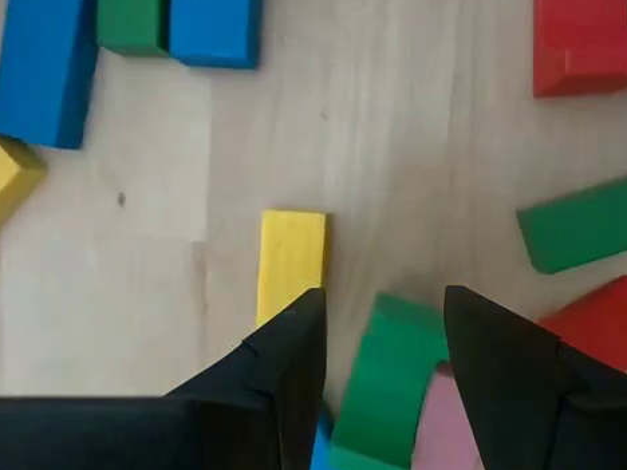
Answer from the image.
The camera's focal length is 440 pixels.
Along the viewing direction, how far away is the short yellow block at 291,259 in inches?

6.4

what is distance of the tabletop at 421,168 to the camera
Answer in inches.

6.6

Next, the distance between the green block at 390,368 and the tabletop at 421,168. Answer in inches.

3.0

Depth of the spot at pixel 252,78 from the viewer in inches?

6.8

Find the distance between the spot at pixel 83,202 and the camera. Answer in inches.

7.4

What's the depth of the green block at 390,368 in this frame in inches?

6.1

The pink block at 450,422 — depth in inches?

6.8

